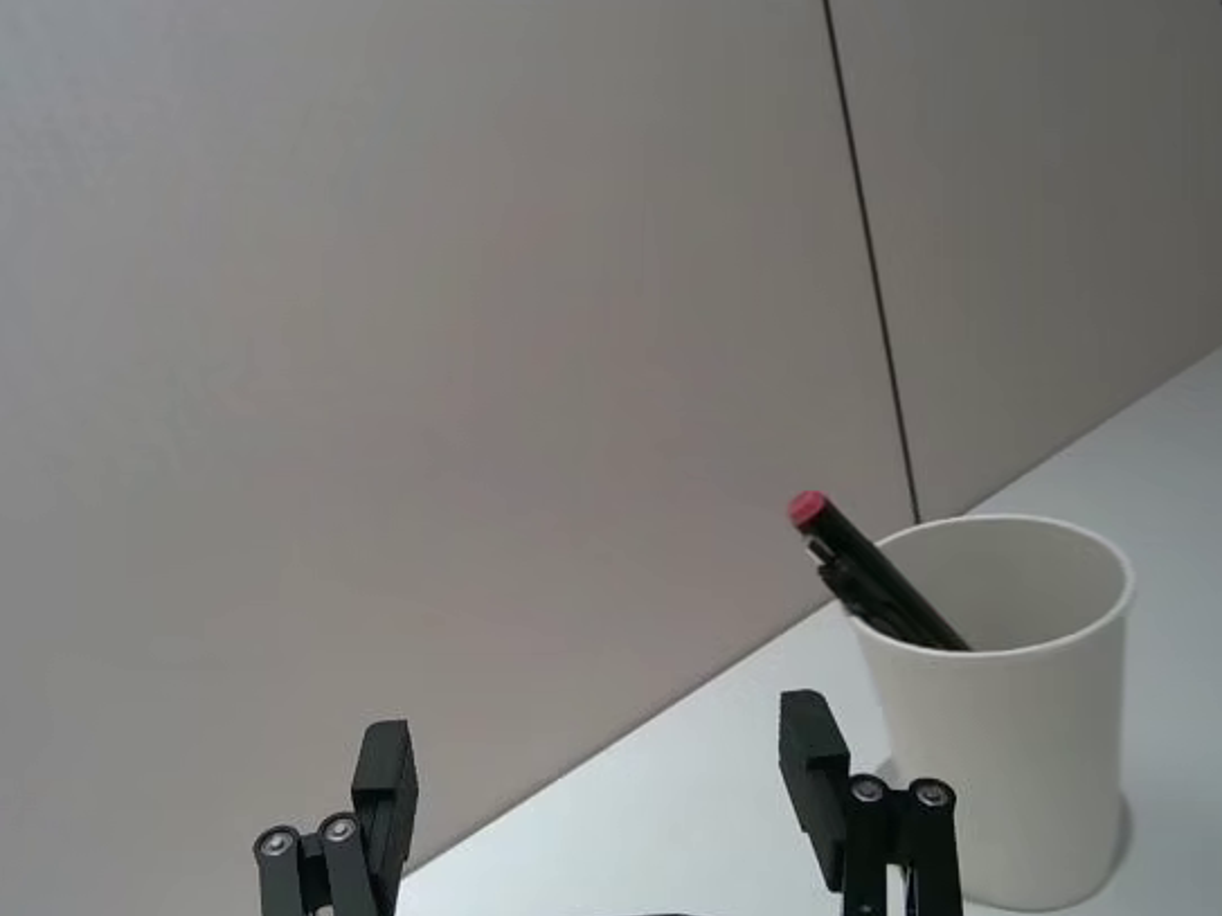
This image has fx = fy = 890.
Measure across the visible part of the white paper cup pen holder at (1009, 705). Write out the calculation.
Actual size ≈ 13.5 cm
Opposite edges: (981, 902), (994, 513)
Apparent size = √((994 − 981)² + (902 − 513)²) = 389 px
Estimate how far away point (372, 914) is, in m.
0.140
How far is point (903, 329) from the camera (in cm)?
50.8
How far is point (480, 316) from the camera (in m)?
0.381
